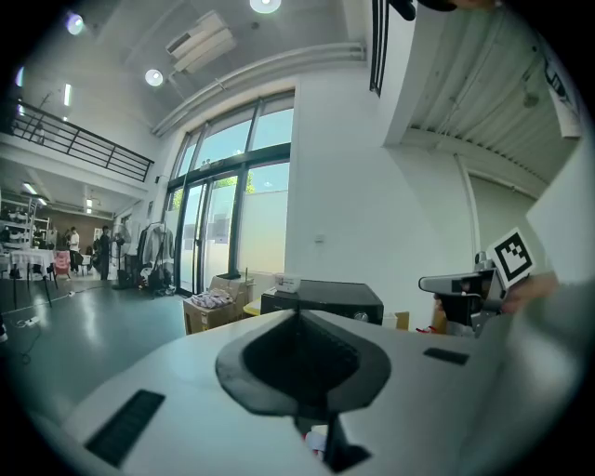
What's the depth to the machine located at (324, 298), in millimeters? I'd estimate 639 mm.
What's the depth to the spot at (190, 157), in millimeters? I'd estimate 2997 mm.
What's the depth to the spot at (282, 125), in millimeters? I'd estimate 2249 mm.
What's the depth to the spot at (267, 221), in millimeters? I'd estimate 2066 mm.
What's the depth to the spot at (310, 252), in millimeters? I'd estimate 1519 mm.
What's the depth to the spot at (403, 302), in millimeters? I'd estimate 1202 mm.
